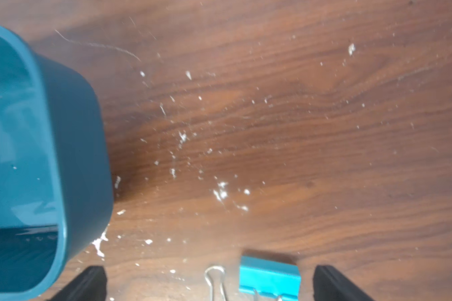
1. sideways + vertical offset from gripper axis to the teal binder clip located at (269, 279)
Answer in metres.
The sideways and vertical offset from the gripper's axis to the teal binder clip located at (269, 279) is 0.060 metres right and 0.098 metres down.
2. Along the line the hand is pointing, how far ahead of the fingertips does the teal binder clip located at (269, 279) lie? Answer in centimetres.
The fingertips would draw even with the teal binder clip located at (269, 279) after a forward move of 7.2 centimetres.
